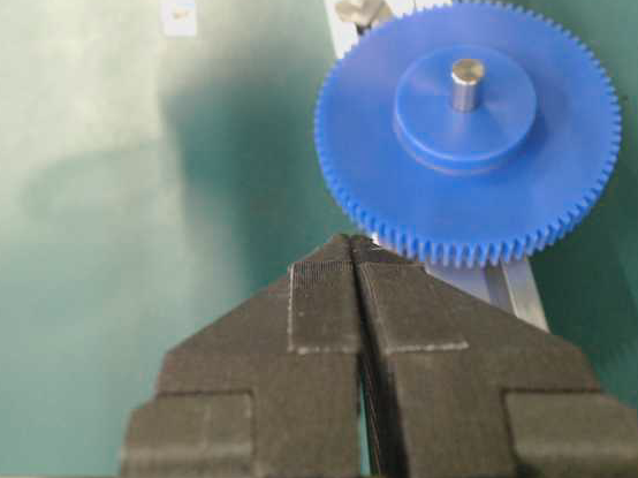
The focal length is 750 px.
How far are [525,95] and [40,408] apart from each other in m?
0.24

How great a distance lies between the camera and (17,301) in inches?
13.66

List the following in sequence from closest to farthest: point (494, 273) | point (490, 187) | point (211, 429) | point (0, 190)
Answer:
1. point (211, 429)
2. point (490, 187)
3. point (494, 273)
4. point (0, 190)

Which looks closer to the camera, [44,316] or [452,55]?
[452,55]

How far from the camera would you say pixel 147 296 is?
0.34m

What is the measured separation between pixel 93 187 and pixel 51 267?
0.04 meters

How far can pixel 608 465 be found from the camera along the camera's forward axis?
2.99 inches

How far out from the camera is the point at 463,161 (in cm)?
27.9

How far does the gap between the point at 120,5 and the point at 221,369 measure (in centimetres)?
37.9

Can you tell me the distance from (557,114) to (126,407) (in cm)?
21.4

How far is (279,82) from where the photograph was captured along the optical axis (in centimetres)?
38.5

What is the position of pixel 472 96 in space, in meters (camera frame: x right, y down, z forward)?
(0.057, -0.053, 0.279)

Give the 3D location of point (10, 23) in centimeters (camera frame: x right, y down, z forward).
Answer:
(-17.6, -12.3, 42.7)

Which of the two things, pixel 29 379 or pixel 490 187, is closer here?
pixel 490 187

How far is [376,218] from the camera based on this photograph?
28.1cm

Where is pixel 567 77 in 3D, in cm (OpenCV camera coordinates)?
(9.9, -6.5, 29.9)

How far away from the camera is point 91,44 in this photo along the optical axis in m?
0.41

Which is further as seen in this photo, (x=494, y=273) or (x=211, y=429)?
(x=494, y=273)

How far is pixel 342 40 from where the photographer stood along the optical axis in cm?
37.1

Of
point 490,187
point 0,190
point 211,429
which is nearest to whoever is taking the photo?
point 211,429

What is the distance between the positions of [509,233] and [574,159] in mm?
40

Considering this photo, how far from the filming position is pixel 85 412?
0.32m

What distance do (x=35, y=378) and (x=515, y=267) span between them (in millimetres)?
213
